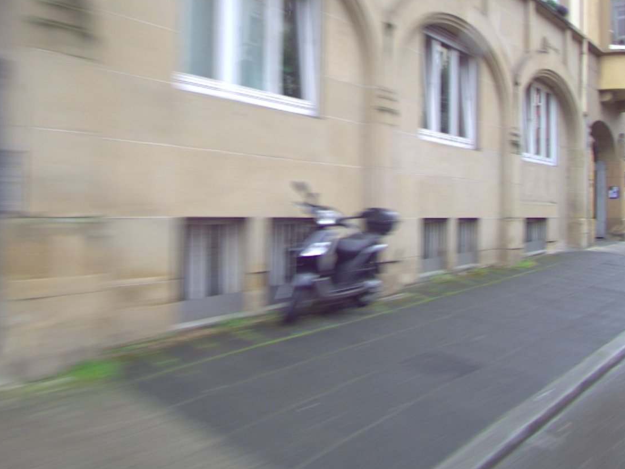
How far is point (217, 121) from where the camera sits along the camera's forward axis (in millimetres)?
5232

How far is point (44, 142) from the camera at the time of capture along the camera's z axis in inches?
149

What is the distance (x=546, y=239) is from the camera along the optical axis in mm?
12615

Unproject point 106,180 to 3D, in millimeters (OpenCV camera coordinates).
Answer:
(-1667, -419, 4372)

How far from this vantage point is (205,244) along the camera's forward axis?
5493 mm

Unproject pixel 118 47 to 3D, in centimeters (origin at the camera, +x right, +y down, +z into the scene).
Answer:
(-159, -148, 440)

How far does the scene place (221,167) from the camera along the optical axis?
534 centimetres

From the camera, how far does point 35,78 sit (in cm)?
373

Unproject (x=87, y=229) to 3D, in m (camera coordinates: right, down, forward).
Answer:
(-1.68, -0.03, 4.05)

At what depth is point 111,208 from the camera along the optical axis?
14.5ft

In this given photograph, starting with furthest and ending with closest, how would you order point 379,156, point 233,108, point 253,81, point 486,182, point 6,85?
point 486,182
point 379,156
point 253,81
point 233,108
point 6,85

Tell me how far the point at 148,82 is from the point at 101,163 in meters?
0.84

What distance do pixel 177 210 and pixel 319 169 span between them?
2097mm

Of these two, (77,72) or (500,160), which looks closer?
(77,72)

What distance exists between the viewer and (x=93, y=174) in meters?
4.10

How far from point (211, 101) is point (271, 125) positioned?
0.84 metres

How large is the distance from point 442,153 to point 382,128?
1.94 meters

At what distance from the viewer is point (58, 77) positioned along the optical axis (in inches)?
150

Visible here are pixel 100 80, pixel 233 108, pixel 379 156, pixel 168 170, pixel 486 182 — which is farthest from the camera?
pixel 486 182

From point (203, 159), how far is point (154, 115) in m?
0.63

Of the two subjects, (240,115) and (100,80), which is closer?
(100,80)

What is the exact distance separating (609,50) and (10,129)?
15805 millimetres

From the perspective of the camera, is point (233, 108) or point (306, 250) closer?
point (233, 108)
